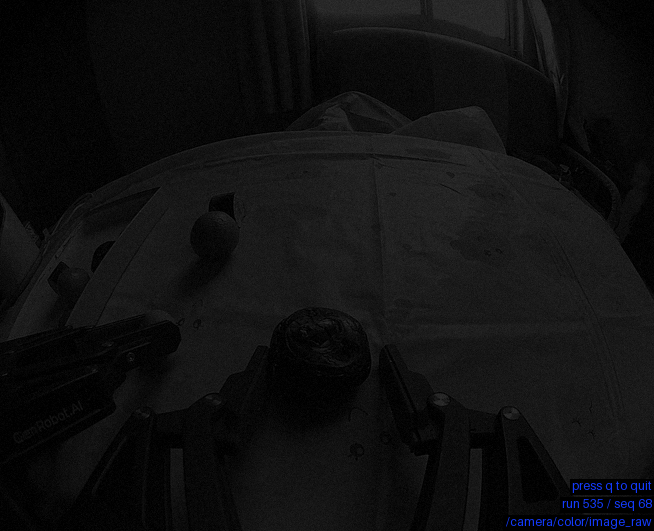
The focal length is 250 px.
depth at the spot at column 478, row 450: 3 inches
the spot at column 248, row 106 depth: 33 inches
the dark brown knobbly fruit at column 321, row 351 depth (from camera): 4 inches
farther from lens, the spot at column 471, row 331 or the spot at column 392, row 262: the spot at column 392, row 262
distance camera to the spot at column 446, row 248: 7 inches
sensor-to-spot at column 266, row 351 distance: 4 inches
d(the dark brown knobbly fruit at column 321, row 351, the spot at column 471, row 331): 4 inches
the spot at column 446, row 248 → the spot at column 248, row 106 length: 43 inches
